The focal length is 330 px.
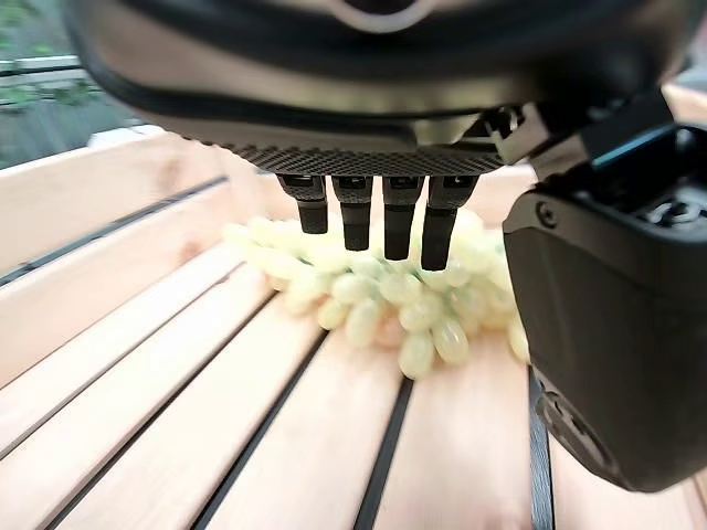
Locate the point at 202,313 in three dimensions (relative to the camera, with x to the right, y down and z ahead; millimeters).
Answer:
(-132, 29, 263)

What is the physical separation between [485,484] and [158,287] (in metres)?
0.299

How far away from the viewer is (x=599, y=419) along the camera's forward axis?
71mm

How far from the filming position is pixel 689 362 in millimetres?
51

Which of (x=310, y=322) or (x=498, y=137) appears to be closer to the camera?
(x=498, y=137)

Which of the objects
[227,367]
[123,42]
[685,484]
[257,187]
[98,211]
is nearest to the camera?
[123,42]

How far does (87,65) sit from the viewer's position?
0.051 m

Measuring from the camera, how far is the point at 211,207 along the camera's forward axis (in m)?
0.377

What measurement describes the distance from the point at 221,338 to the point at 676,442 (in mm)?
240

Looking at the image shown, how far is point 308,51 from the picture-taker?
0.045 meters

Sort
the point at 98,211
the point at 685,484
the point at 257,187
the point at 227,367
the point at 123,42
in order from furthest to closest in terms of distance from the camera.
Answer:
the point at 257,187 > the point at 98,211 > the point at 227,367 > the point at 685,484 > the point at 123,42

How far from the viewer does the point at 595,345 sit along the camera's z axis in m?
0.062

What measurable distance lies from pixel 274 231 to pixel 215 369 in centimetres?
11.3

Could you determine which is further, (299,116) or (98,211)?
(98,211)

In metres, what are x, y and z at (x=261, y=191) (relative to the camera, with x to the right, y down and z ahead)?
(-0.134, -0.103, 0.410)

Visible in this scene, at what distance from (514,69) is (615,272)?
0.110 feet

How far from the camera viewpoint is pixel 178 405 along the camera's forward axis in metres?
0.193

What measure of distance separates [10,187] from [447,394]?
1.079 feet

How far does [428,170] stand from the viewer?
0.261ft

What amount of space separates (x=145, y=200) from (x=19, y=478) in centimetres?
23.9

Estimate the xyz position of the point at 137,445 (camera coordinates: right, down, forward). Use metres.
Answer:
(-0.122, 0.089, 0.175)

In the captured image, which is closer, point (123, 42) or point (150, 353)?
point (123, 42)

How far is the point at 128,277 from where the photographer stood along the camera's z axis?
11.86 inches
